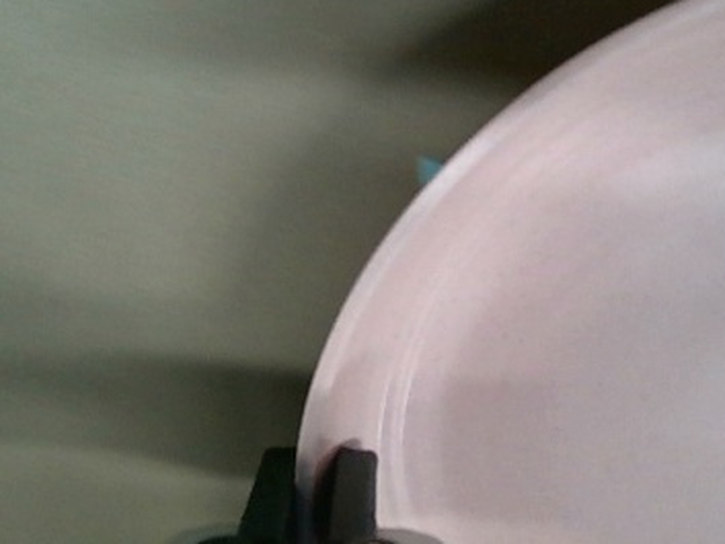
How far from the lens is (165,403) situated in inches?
6.85

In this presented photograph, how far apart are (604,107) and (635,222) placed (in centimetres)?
2.6

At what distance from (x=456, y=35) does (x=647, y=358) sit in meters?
0.078

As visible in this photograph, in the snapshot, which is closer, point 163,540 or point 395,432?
point 395,432

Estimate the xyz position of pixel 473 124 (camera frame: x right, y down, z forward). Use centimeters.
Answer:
(2.1, -2.7, 14.6)

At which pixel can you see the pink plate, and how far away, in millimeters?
[689,341], 163 millimeters

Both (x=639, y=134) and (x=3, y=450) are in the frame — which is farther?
(x=3, y=450)

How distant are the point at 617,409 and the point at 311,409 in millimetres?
69

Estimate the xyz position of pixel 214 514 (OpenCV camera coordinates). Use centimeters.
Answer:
(-3.4, 5.6, 18.7)

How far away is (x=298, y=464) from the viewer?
14.9 centimetres

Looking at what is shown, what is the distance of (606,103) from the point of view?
0.136 meters

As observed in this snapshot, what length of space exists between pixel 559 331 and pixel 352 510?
5.6 centimetres

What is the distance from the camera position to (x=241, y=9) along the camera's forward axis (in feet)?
0.449

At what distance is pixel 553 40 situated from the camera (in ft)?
0.456

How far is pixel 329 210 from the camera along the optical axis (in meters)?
0.154

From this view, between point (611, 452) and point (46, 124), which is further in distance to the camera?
point (611, 452)

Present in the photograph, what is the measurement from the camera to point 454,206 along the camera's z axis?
14.1 centimetres

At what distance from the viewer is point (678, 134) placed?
0.141m
